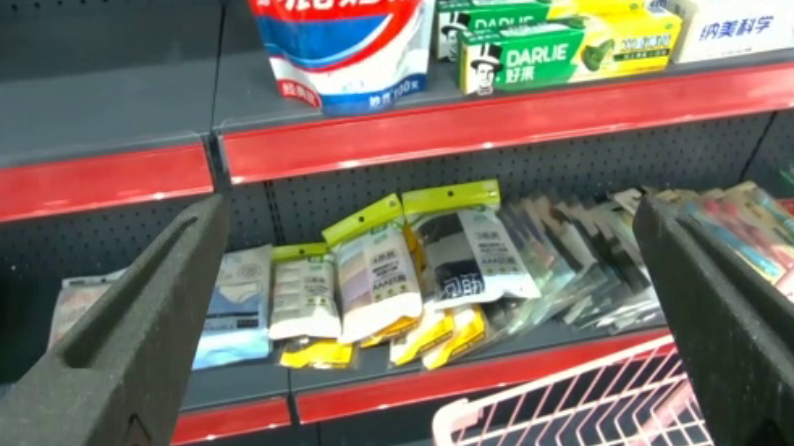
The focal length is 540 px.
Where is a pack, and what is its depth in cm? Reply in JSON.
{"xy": [377, 281], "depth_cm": 77.9}
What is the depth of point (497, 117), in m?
0.45
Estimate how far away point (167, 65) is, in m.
0.52
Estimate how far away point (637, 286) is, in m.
0.81
